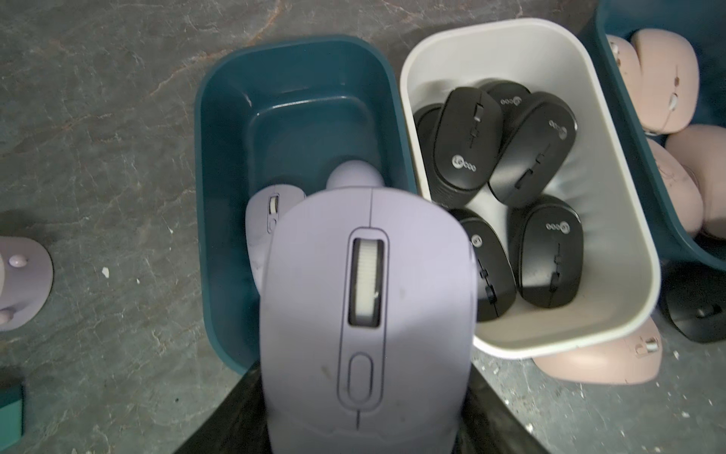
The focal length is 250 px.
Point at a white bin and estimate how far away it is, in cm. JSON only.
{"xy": [525, 51], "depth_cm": 23.5}
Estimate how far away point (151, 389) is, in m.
0.23
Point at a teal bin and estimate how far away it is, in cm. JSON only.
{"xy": [298, 108], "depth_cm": 26.7}
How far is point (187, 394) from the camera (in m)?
0.23
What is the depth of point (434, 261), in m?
0.07
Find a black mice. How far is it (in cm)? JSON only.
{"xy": [540, 126], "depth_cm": 20.8}
